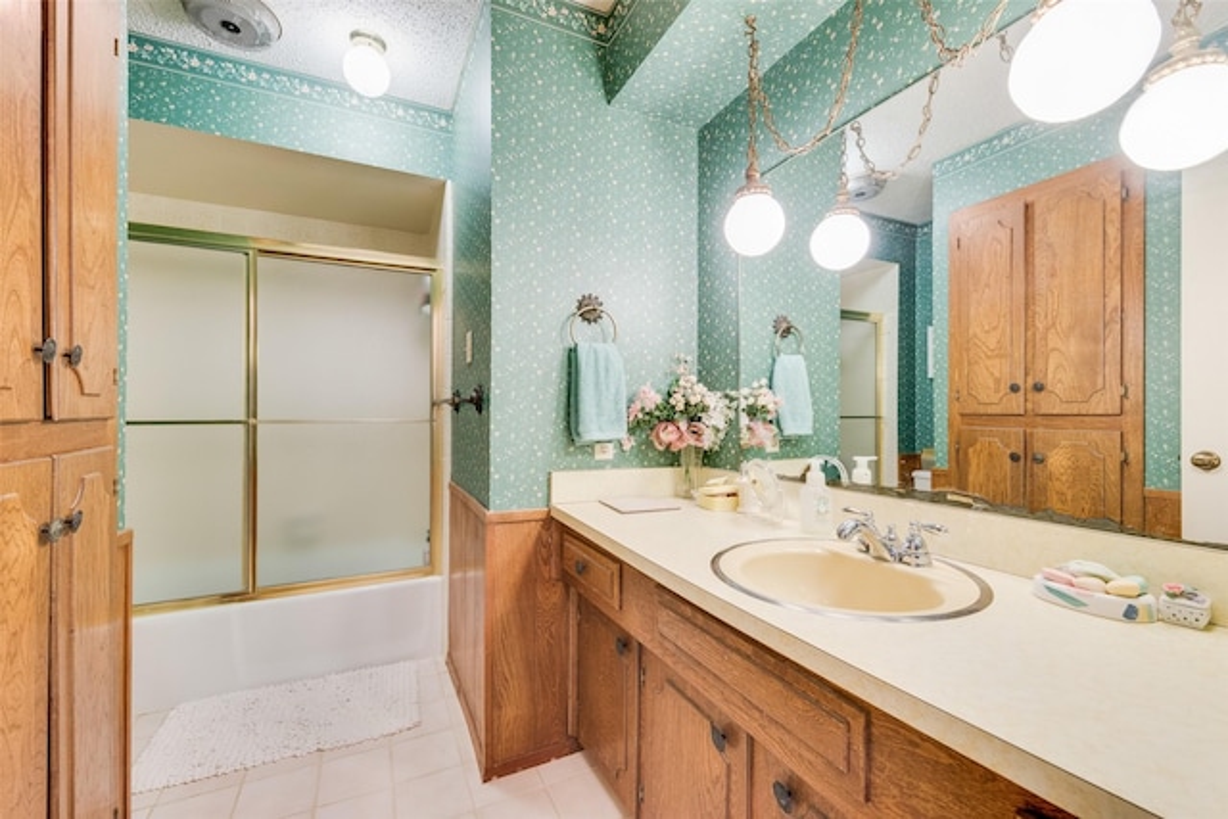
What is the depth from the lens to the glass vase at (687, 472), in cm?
184.4
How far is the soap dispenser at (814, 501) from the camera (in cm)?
129.8
